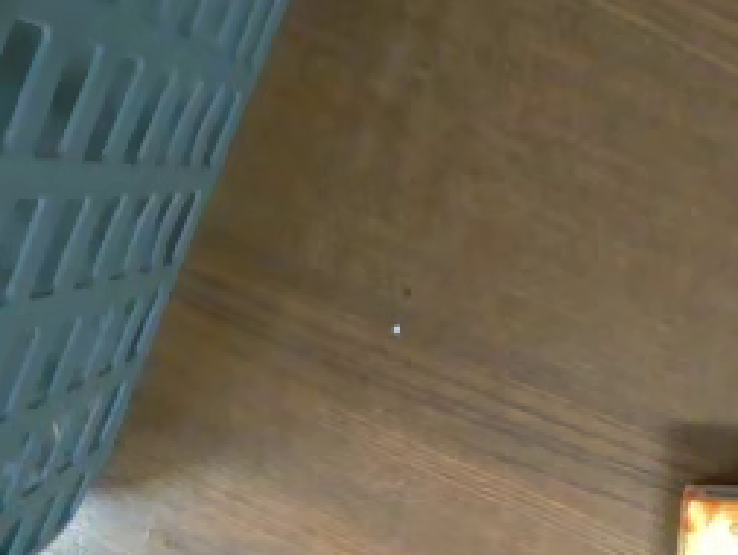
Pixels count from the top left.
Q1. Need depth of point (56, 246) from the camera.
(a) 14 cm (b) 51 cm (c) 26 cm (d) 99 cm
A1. (c) 26 cm

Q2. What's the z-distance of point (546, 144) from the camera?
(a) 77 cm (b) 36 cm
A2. (b) 36 cm

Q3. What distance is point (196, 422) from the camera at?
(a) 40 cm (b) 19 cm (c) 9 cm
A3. (a) 40 cm

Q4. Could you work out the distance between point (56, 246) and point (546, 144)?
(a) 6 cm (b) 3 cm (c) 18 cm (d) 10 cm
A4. (c) 18 cm

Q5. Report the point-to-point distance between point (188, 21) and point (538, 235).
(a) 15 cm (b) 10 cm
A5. (a) 15 cm

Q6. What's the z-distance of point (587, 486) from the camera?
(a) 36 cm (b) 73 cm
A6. (a) 36 cm

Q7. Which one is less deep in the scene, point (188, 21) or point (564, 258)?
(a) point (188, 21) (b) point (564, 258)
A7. (a) point (188, 21)

